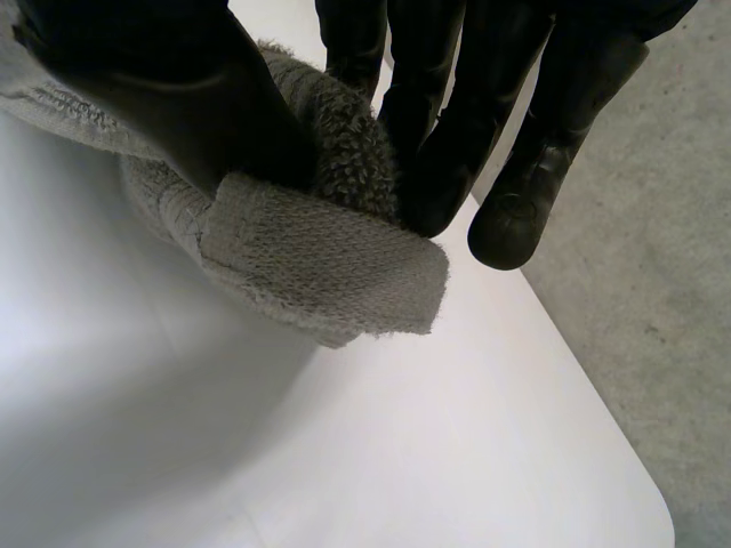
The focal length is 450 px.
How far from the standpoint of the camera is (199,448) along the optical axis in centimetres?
23.8

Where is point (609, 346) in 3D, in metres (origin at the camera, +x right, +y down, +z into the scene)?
(0.345, 0.106, 0.622)

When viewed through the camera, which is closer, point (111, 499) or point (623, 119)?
point (111, 499)

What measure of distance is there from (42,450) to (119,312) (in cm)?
7.8

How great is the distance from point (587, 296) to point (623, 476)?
234 millimetres

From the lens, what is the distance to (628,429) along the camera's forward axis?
2.050 ft

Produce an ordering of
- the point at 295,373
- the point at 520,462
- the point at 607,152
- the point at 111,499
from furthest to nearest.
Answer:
1. the point at 607,152
2. the point at 520,462
3. the point at 295,373
4. the point at 111,499

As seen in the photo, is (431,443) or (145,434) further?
(431,443)

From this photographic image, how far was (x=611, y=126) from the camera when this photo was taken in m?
0.574

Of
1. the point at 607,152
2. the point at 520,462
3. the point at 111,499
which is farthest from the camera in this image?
the point at 607,152

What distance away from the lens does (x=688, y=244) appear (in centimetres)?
54.7

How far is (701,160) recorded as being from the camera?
0.524 meters

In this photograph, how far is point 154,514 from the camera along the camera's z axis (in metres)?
0.208

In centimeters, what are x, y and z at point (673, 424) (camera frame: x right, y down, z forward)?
(41.4, 20.5, 59.1)

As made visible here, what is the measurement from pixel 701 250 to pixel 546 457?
0.320m

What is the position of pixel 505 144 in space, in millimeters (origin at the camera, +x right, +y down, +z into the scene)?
(210, -184, 655)

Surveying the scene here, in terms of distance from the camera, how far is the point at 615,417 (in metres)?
0.632

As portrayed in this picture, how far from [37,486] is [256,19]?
1.692 feet

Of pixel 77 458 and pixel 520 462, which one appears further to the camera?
pixel 520 462

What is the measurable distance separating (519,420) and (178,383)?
1.150 feet

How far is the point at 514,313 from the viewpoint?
58.6cm

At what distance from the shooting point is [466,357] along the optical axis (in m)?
0.455
